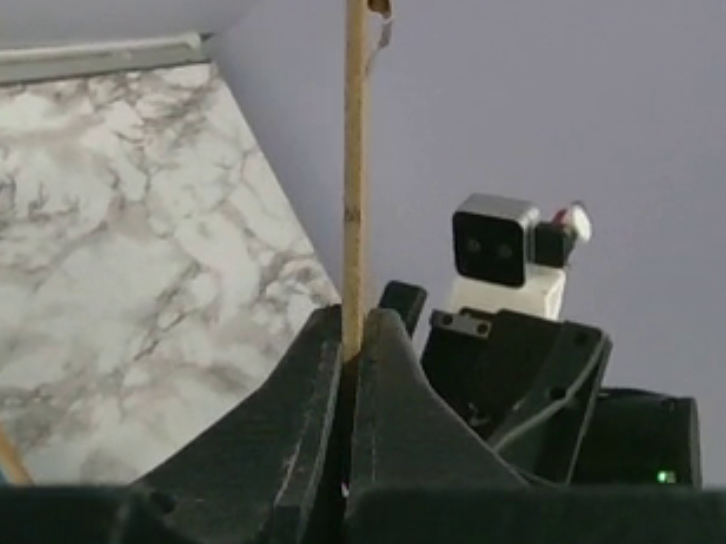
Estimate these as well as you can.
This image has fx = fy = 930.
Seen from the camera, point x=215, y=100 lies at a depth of 37 inches.
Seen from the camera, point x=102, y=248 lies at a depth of 29 inches.
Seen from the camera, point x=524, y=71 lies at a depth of 33 inches.
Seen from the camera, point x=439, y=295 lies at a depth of 37 inches.
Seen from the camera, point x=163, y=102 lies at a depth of 34 inches.
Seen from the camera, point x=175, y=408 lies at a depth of 29 inches.
